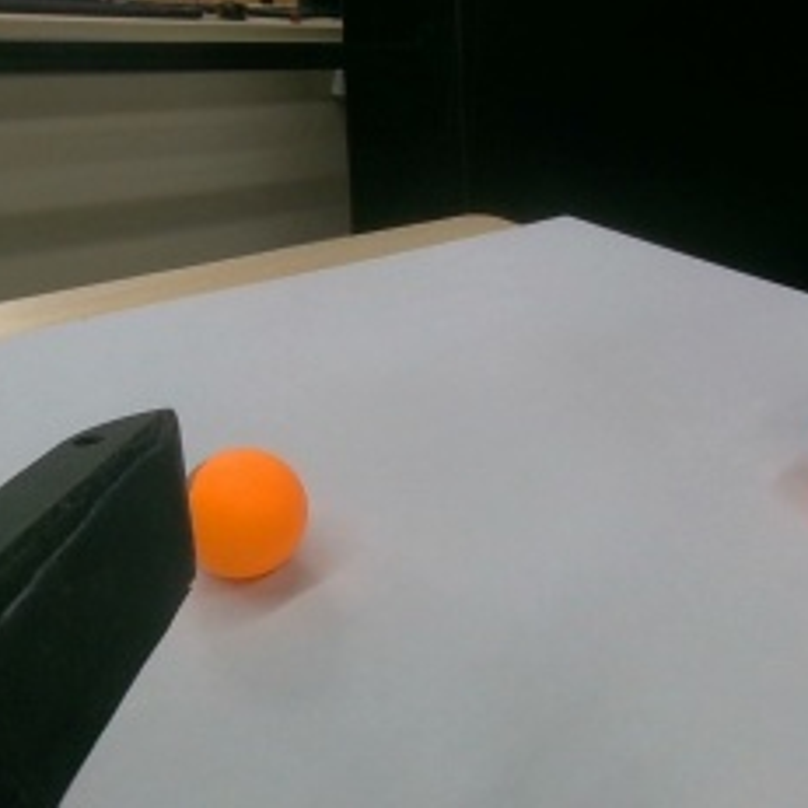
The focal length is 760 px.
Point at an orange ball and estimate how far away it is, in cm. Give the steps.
Position in the image: (246, 494)
Opposite edges: (248, 449), (248, 575)
Apparent span = 575 - 449 = 126 px
Actual span ≈ 3.8 cm
Distance = focal length × actual span / apparent span = 760 × 3.8 / 126 = 22.9 cm
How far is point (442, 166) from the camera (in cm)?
141.7
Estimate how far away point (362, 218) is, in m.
1.40
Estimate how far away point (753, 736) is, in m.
0.20
